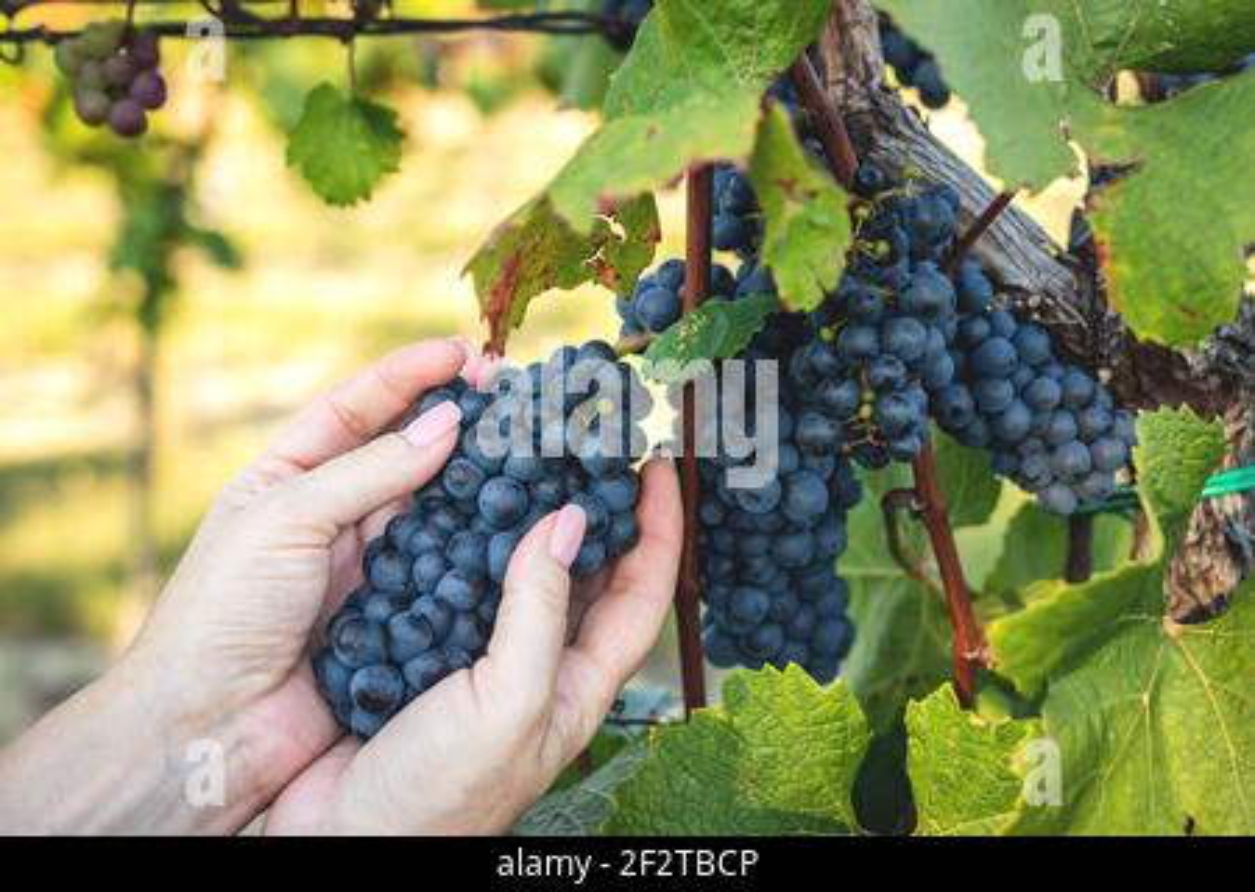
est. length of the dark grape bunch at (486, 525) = 5.8 inches
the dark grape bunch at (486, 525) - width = 3.1 inches
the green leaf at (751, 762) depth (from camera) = 34.2 inches
